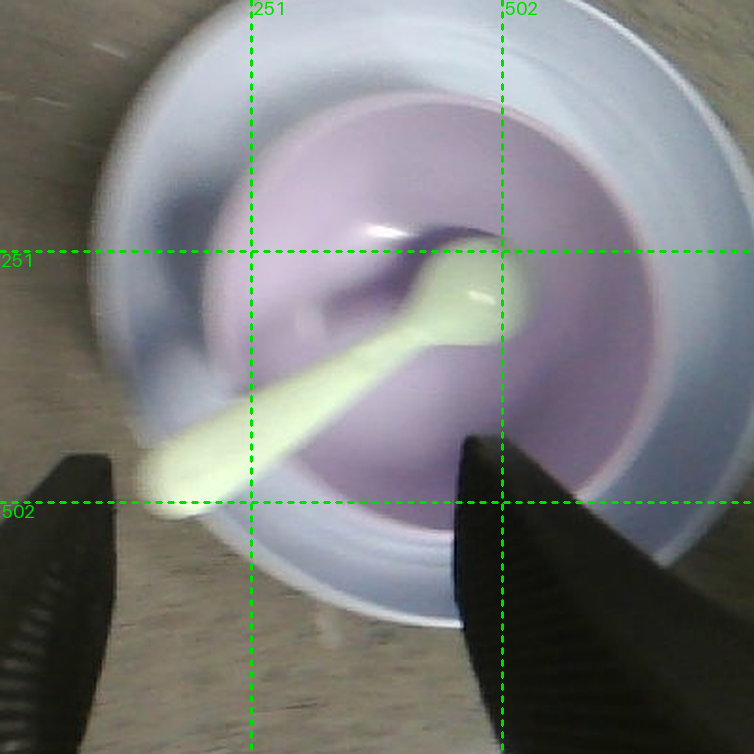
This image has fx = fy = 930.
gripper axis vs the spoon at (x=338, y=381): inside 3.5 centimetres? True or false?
false

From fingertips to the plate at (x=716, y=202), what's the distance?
About 24.3 centimetres.

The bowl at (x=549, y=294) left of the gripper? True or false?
false

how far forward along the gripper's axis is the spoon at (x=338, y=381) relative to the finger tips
Around 13.3 centimetres to go.

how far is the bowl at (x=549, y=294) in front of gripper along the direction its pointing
Still 17.6 centimetres.

